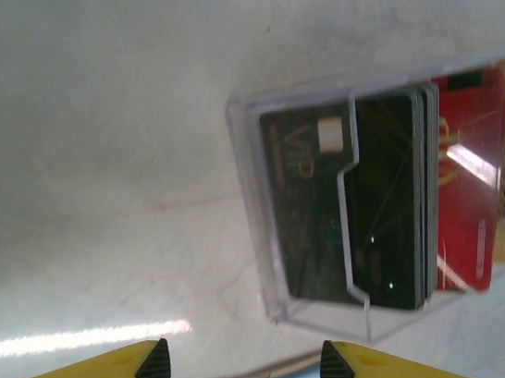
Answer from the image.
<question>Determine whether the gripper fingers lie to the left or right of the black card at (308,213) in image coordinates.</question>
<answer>left</answer>
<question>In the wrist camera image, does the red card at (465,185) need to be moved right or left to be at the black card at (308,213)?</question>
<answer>left</answer>
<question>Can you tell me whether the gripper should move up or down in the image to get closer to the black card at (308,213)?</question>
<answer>up</answer>
